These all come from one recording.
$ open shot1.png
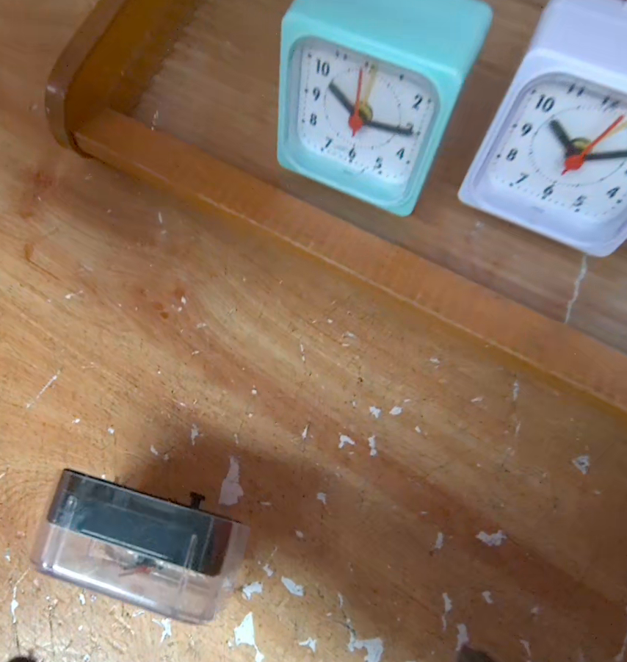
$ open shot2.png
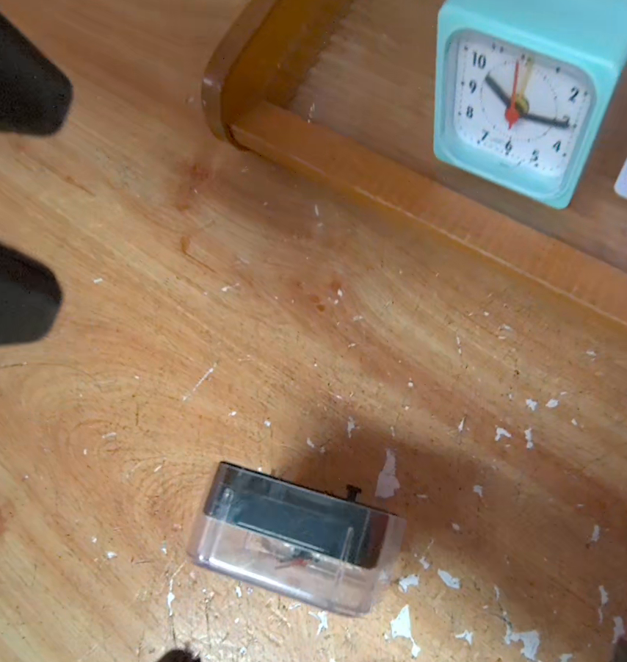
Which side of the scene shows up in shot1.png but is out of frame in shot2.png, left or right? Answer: right
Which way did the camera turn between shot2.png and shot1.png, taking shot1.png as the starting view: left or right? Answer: left
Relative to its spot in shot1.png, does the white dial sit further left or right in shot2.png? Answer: right
